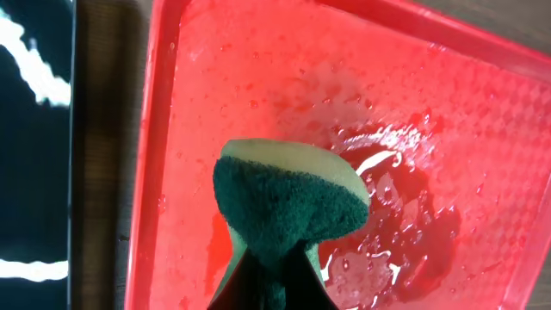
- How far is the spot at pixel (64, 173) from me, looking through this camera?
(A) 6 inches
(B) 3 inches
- A
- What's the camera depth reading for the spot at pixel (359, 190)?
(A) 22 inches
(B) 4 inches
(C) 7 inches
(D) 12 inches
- B
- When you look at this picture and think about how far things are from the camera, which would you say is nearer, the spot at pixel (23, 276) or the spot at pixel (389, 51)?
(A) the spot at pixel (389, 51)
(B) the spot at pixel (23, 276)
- B
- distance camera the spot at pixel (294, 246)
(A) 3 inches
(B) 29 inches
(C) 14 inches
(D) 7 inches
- A
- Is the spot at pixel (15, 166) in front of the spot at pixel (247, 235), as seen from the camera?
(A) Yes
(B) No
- B
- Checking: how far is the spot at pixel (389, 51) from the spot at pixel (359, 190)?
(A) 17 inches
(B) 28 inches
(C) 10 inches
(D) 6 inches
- D
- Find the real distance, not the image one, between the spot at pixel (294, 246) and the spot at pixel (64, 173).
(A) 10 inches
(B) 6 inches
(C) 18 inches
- B
